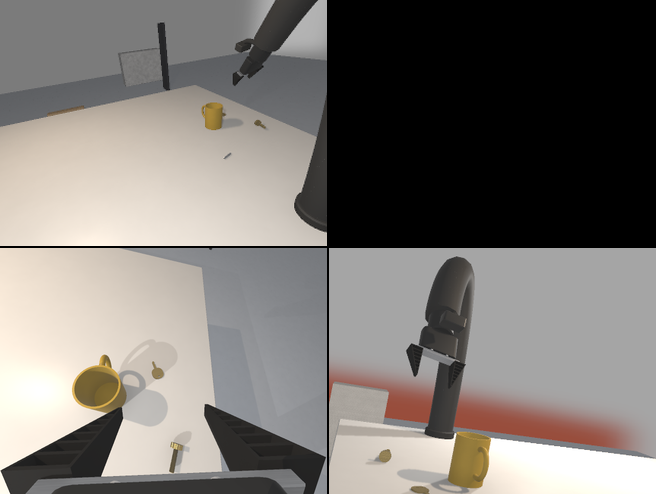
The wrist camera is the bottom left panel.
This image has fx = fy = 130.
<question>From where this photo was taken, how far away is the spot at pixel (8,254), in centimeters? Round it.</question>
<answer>37</answer>
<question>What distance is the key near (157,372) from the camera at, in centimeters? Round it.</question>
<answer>31</answer>
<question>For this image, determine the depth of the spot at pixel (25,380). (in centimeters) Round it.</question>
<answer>26</answer>
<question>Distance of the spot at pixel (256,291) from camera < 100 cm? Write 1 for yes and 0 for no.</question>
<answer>0</answer>
